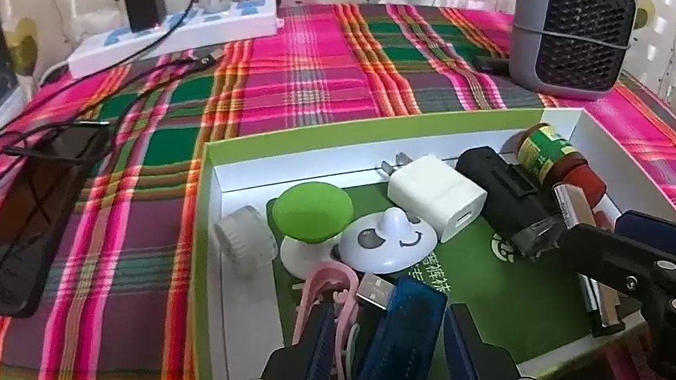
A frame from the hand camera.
Prompt: If both were identical tools, which would look larger to this wrist camera, the white power strip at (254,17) or the green round cap at (312,211)?
Response: the green round cap

Prompt: Pulling the green-and-white cardboard tray at (233,314) to centre it in the picture: is the trailing edge its left or right side?
Response: left

